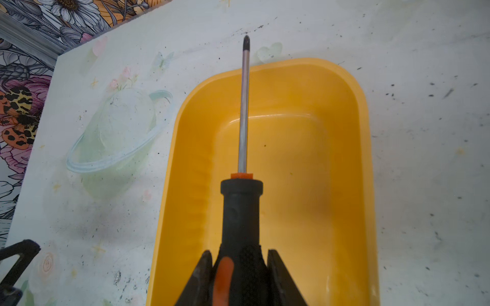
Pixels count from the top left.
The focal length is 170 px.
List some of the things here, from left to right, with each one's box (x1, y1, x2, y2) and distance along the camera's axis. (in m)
1. yellow plastic tray: [146, 58, 379, 306]; 0.186 m
2. black plastic part: [213, 179, 269, 306]; 0.078 m

